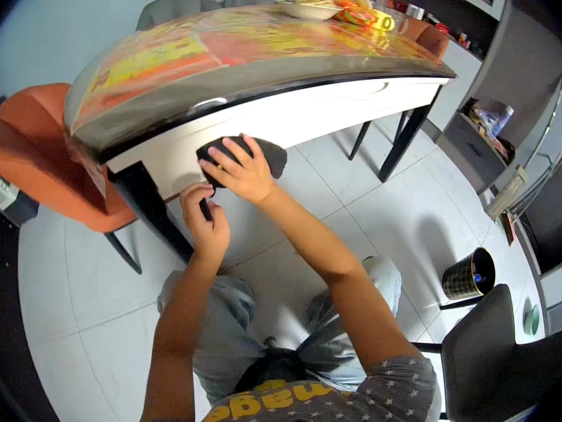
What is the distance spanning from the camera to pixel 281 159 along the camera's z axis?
1.242ft

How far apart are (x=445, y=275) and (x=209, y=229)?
49.04 inches

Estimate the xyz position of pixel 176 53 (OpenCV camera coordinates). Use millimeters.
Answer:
(-194, -292, 287)

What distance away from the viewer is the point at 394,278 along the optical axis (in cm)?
43.9

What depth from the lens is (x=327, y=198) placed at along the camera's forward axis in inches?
42.18

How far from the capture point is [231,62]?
258 millimetres

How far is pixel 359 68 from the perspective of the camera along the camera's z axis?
29.0 cm

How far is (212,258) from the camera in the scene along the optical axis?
1.060 feet

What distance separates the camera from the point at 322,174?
3.818ft

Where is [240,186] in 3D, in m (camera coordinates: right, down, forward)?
(-0.065, -0.039, 0.345)

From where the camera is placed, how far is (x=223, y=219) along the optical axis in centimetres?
31.1

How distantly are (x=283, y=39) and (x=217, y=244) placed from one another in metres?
0.411

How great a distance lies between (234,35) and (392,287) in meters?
0.672

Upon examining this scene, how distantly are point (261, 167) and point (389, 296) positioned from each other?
16.02 inches

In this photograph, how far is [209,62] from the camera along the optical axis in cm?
25.7

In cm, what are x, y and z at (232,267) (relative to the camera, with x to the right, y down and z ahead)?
(-20.4, 24.1, 88.1)

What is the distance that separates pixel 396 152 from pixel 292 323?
947mm
